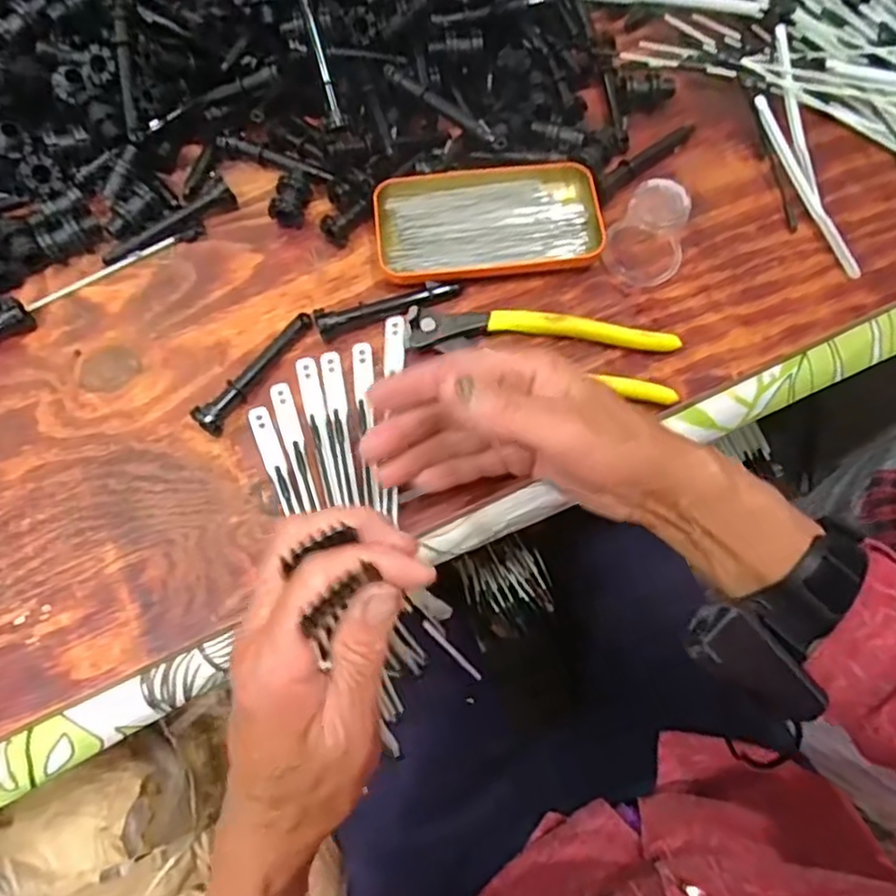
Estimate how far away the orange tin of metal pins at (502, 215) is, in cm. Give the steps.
Opposite edges: (375, 234), (602, 214)
Real size ≈ 15.2 cm
Size in the image = √((602 - 375)² + (234 - 214)²) = 228 px
Focal length ≈ 680 px
Distance = focal length × real size / size in the image = 680 × 15.2 / 228 = 45.3 cm
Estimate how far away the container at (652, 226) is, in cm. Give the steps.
Opposite edges: (648, 179), (647, 288)
Real size ≈ 6.9 cm
Size in the image = √((648 - 647)² + (288 - 179)²) = 109 px
Distance = focal length × real size / size in the image = 680 × 6.9 / 109 = 43.0 cm
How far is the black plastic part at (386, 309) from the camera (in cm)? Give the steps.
Opposite edges: (314, 325), (462, 291)
Real size ≈ 9.5 cm
Size in the image = √((462 - 314)² + (325 - 291)²) = 152 px
Distance = focal length × real size / size in the image = 680 × 9.5 / 152 = 42.5 cm
